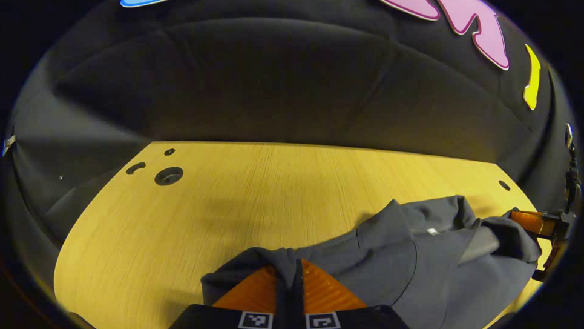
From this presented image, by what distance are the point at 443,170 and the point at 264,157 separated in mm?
398

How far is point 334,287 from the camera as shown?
8.9 cm

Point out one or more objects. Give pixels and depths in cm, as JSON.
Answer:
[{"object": "grey garment", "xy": [419, 269], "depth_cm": 15.6}]

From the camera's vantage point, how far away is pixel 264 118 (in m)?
0.336

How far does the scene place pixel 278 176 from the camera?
0.301 meters

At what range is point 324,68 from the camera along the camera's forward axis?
0.258 metres

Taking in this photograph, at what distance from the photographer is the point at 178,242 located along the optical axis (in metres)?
0.182

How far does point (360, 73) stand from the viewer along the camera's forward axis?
0.260 metres

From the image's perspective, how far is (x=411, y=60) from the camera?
0.226m

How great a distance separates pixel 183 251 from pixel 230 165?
7.21 inches

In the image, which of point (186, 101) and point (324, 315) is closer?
point (324, 315)

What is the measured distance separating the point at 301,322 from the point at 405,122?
392 millimetres

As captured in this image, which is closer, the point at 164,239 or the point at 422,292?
the point at 422,292

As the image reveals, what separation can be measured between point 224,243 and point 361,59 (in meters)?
0.337

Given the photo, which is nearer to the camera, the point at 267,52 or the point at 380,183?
the point at 267,52

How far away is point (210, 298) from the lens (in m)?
0.123

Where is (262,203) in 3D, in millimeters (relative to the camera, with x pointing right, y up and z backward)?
(-40, -58, -251)

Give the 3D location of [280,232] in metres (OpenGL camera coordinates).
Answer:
(-0.013, -0.090, -0.212)
